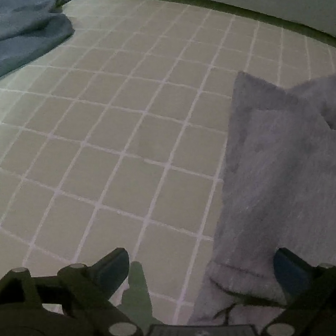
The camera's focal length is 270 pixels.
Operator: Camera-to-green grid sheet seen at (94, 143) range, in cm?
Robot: 22.8
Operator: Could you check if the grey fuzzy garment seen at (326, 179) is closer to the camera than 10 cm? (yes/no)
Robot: No
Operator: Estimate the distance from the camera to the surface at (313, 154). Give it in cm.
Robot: 18.7
